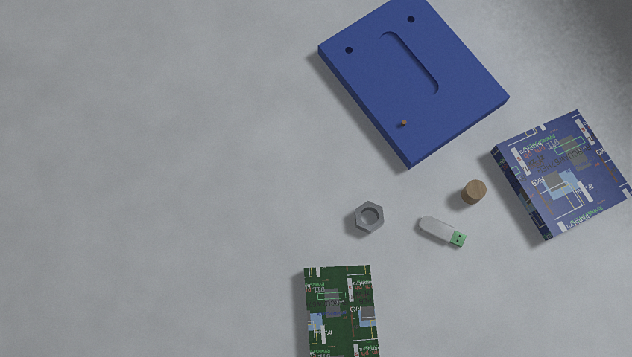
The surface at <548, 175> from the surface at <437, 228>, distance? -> approximately 116 mm
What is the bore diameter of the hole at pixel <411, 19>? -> approximately 8 mm
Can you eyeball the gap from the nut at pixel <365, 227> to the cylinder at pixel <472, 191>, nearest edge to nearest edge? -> approximately 79 mm
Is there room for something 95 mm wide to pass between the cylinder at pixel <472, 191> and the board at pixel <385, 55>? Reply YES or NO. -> NO
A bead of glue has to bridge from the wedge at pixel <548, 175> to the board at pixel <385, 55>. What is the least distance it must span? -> approximately 31 mm
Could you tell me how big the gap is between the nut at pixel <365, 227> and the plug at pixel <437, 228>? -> approximately 32 mm
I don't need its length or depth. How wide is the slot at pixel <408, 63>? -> approximately 21 mm
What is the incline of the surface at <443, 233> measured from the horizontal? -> approximately 1 degree
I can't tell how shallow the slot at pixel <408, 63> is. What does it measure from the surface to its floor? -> approximately 4 mm
